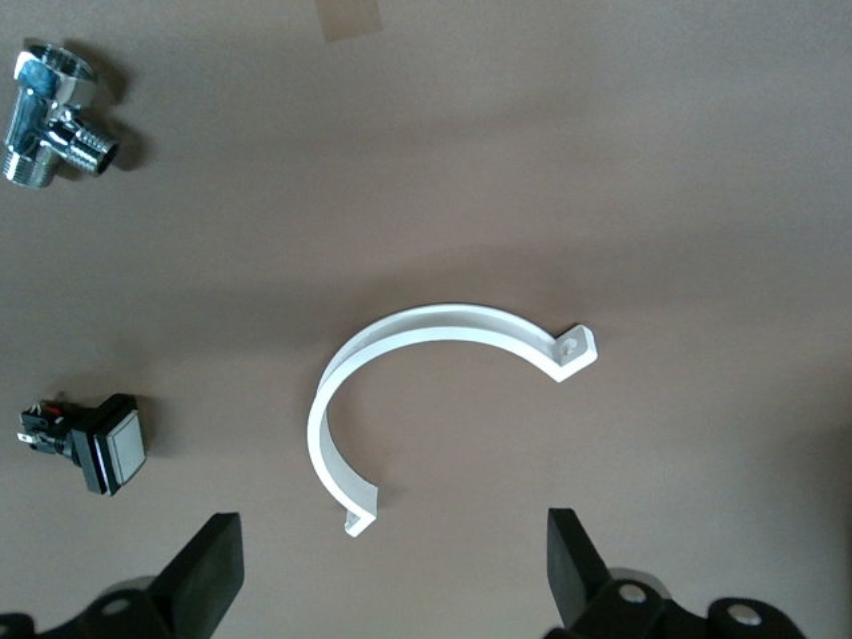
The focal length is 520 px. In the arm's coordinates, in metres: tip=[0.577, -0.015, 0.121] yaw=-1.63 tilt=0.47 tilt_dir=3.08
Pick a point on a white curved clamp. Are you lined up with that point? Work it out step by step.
White curved clamp: at (427, 326)
Going straight down, the gripper lands at: (407, 335)
Gap right in the image ~ 0.010 m
Gap up in the image ~ 0.003 m
Image right, in the arm's axes = (cos(yaw), sin(yaw)) = (cos(-1.63), sin(-1.63)) = (-0.059, -0.998)
Image up, in the arm's axes = (-sin(yaw), cos(yaw)) = (0.998, -0.059)
Move = gap right * image right + gap up * image up = 0.010 * (-0.059, -0.998) + 0.003 * (0.998, -0.059) = (0.002, -0.010) m
Goal = tip + move = (0.577, -0.015) + (0.002, -0.010) = (0.579, -0.025) m
Length of the move = sqrt(0.002**2 + (-0.010)**2) = 0.010 m
Lined up (within 0.02 m)? 0.010 < 0.02, so yes
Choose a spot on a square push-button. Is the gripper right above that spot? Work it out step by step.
Square push-button: at (99, 443)
Going straight down, the gripper lands at: (407, 335)
Gap right in the image ~ -0.171 m
Gap up in the image ~ -0.059 m
Image right, in the arm's axes = (cos(yaw), sin(yaw)) = (cos(-1.63), sin(-1.63)) = (-0.059, -0.998)
Image up, in the arm's axes = (-sin(yaw), cos(yaw)) = (0.998, -0.059)
Move = gap right * image right + gap up * image up = -0.171 * (-0.059, -0.998) + (-0.059) * (0.998, -0.059) = (-0.049, 0.174) m
Goal = tip + move = (0.577, -0.015) + (-0.049, 0.174) = (0.528, 0.159) m
Length of the move = sqrt((-0.049)**2 + 0.174**2) = 0.181 m
Lined up (within 0.02 m)? 0.181 >= 0.02, so no
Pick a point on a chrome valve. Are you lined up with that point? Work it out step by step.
Chrome valve: at (51, 112)
Going straight down, the gripper lands at: (407, 335)
Gap right in the image ~ -0.139 m
Gap up in the image ~ 0.106 m
Image right, in the arm's axes = (cos(yaw), sin(yaw)) = (cos(-1.63), sin(-1.63)) = (-0.059, -0.998)
Image up, in the arm's axes = (-sin(yaw), cos(yaw)) = (0.998, -0.059)
Move = gap right * image right + gap up * image up = -0.139 * (-0.059, -0.998) + 0.106 * (0.998, -0.059) = (0.114, 0.132) m
Goal = tip + move = (0.577, -0.015) + (0.114, 0.132) = (0.691, 0.117) m
Length of the move = sqrt(0.114**2 + 0.132**2) = 0.174 m
Lined up (within 0.02 m)? 0.174 >= 0.02, so no
